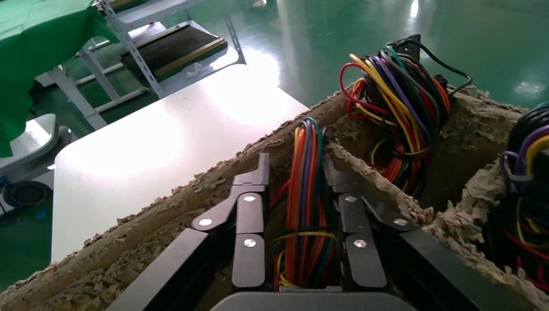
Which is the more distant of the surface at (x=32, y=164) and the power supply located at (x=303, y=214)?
The surface at (x=32, y=164)

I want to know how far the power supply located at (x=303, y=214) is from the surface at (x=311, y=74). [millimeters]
2124 millimeters

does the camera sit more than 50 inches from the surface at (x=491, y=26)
Yes

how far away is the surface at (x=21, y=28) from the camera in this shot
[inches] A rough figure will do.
40 inches

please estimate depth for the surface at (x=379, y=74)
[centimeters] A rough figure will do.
17 centimeters

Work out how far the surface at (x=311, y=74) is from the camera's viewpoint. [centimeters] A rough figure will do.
213 centimeters

